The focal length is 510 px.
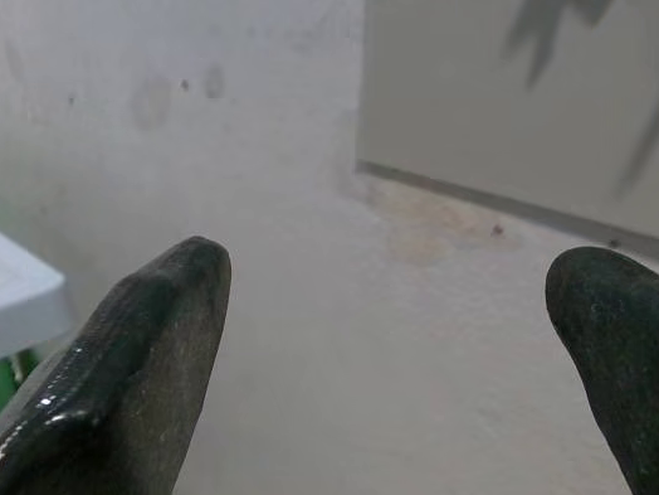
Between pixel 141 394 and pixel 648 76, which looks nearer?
pixel 141 394

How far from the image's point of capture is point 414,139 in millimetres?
262

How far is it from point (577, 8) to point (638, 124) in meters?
0.050

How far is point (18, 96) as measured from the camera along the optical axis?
684mm

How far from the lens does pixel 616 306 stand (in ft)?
0.252

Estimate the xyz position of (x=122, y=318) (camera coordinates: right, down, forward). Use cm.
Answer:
(-2.7, 0.9, 6.8)

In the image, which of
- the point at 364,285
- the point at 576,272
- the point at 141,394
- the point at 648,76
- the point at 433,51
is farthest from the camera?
the point at 364,285

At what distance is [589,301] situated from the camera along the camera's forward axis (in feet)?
0.276

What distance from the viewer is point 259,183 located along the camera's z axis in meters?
0.367

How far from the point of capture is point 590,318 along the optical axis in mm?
84

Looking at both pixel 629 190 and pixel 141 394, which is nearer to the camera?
pixel 141 394

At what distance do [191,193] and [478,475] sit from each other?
1.000 ft

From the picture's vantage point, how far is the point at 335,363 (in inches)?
14.26

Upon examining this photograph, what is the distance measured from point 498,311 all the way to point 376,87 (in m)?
0.133

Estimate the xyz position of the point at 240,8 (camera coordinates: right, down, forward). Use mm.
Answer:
(-58, -156, 330)

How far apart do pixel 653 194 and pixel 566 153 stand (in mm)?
37

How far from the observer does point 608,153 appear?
0.647ft

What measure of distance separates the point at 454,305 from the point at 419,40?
0.137m

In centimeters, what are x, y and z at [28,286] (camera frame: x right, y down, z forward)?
(-23.5, 3.0, 40.6)

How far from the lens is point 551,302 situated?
100 millimetres

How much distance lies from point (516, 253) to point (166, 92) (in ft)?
1.036

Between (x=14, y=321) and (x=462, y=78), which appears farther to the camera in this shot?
(x=14, y=321)

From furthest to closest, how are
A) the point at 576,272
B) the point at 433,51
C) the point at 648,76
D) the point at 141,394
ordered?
1. the point at 433,51
2. the point at 648,76
3. the point at 576,272
4. the point at 141,394
